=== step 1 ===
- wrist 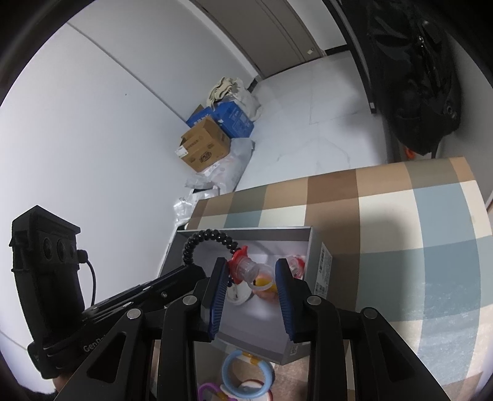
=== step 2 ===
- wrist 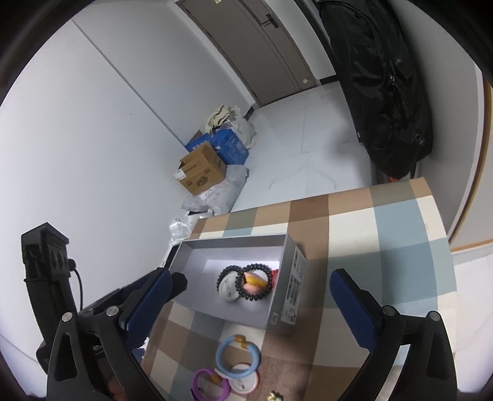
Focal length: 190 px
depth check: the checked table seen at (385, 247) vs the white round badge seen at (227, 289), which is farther the white round badge
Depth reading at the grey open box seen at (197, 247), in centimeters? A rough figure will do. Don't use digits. twenty-nine centimetres
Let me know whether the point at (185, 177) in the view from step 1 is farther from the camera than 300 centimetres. nope
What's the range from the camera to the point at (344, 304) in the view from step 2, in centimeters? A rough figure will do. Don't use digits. eight centimetres
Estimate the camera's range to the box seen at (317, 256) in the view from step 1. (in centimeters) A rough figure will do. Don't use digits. thirteen centimetres
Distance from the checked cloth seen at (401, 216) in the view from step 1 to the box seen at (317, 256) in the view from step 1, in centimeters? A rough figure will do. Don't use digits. ten centimetres
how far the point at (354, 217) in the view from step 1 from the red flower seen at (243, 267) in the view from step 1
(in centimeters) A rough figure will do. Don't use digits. thirteen centimetres
